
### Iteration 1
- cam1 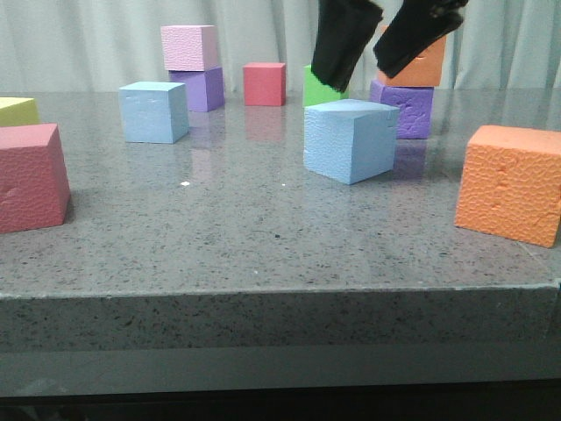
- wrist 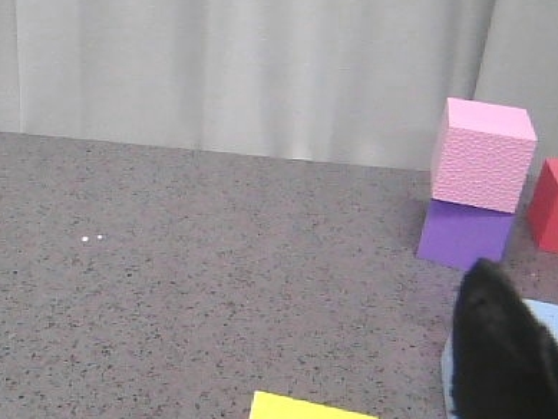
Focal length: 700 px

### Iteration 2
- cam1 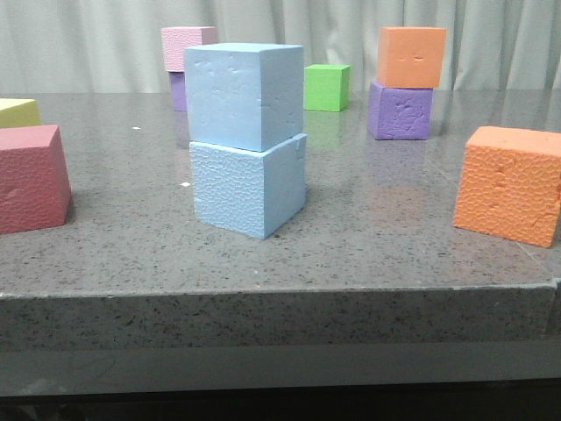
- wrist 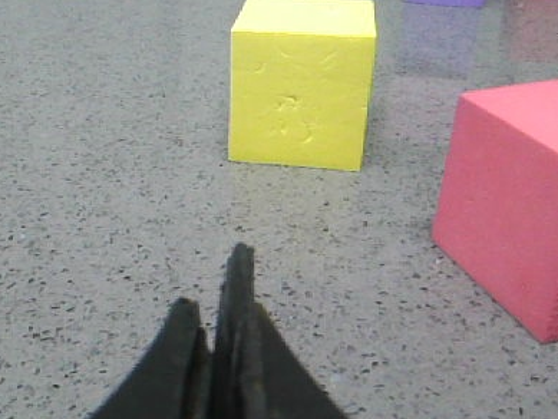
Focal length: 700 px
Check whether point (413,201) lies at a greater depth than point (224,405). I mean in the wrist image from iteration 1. Yes.
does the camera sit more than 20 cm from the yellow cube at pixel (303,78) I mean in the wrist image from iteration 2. Yes.
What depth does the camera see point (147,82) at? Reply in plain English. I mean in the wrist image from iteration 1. 67.5 cm from the camera.
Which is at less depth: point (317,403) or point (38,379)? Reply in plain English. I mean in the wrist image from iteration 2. Point (317,403) is closer.
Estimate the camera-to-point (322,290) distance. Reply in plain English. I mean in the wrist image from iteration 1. Looks like 52.6 cm.
